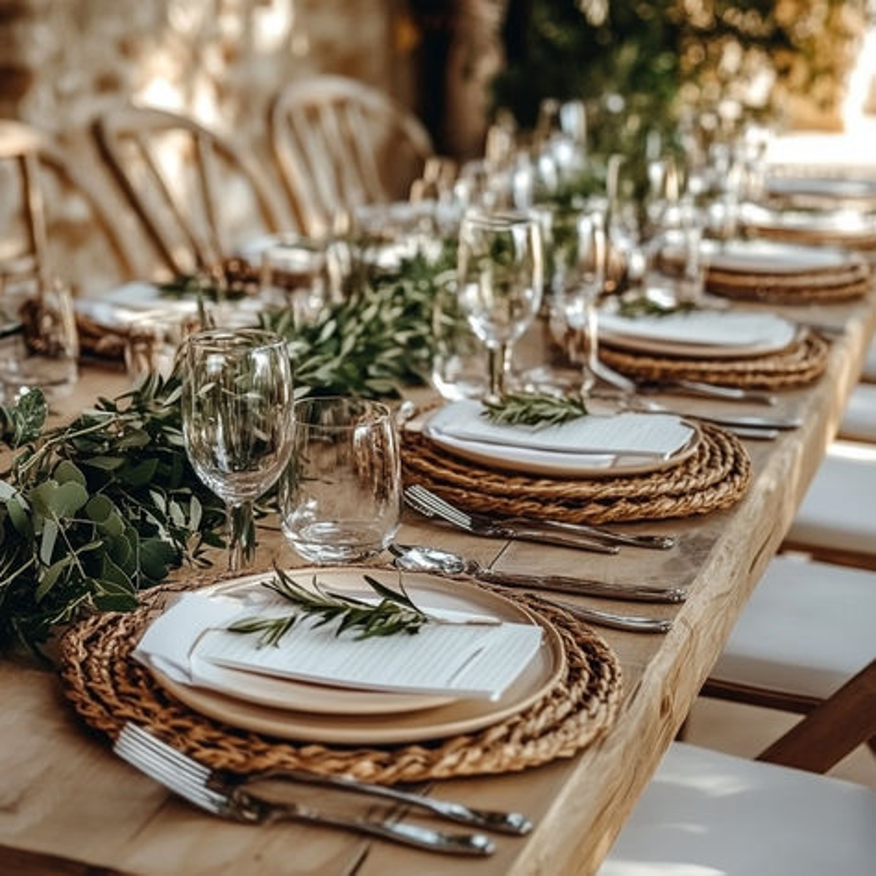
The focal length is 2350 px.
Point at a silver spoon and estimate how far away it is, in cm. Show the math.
Location: (542, 581)
Opposite edges: (390, 551), (671, 625)
Apparent span = √((671 - 390)² + (625 - 551)²) = 291 px
Real span ≈ 20.8 cm
Distance from the camera = focal length · real span / apparent span = 2350 · 20.8 / 291 = 168.0 cm
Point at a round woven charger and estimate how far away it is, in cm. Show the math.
Location: (250, 753)
Opposite edges: (67, 692), (610, 725)
Apparent span = √((610 - 67)² + (725 - 692)²) = 544 px
Real span ≈ 32.8 cm
Distance from the camera = focal length · real span / apparent span = 2350 · 32.8 / 544 = 141.7 cm
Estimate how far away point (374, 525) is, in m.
1.664
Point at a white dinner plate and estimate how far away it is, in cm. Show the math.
Location: (398, 719)
Opposite edges: (176, 697), (560, 645)
Apparent span = √((560 - 176)² + (697 - 645)²) = 388 px
Real span ≈ 23.2 cm
Distance from the camera = focal length · real span / apparent span = 2350 · 23.2 / 388 = 140.5 cm
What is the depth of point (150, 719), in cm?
141.1
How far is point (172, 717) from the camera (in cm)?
141.0
